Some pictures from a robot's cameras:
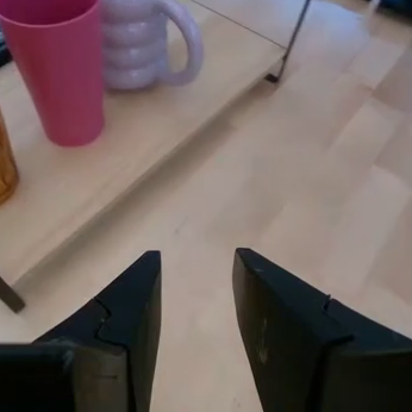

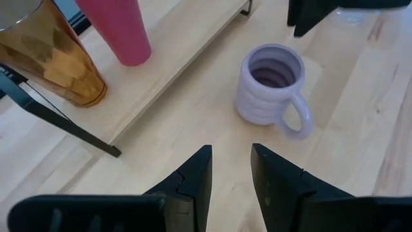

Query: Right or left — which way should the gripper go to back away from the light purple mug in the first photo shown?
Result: right
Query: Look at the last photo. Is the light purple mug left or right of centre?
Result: right
